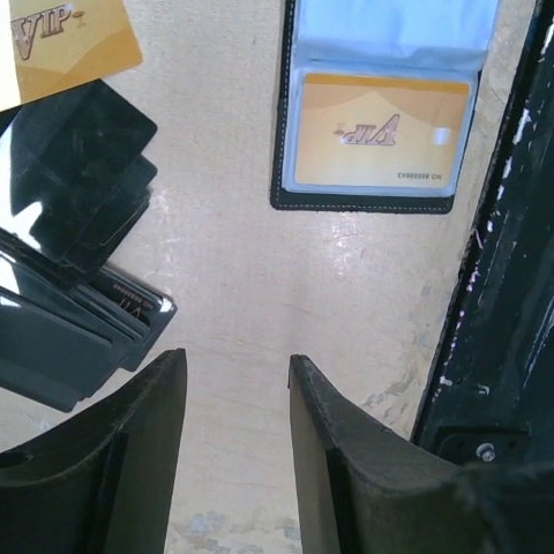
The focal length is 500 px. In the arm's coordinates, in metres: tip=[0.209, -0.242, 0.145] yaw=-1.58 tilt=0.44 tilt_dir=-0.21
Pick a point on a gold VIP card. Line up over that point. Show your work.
Gold VIP card: at (15, 51)
Going straight down, the gripper lands at: (223, 226)
Gap right in the picture ≈ -0.090 m
Gap up in the picture ≈ 0.087 m
Picture right, in the arm's axes = (cos(yaw), sin(yaw)) = (cos(-1.58), sin(-1.58)) = (-0.009, -1.000)
Picture up, in the arm's axes = (-sin(yaw), cos(yaw)) = (1.000, -0.009)
Move = gap right * picture right + gap up * picture up = -0.090 * (-0.009, -1.000) + 0.087 * (1.000, -0.009) = (0.088, 0.089) m
New position = tip + move = (0.209, -0.242) + (0.088, 0.089) = (0.297, -0.153) m
Distance to move = sqrt(0.088^2 + 0.089^2) = 0.125 m
Already lined up (within 0.02 m)? 0.125 >= 0.02, so no
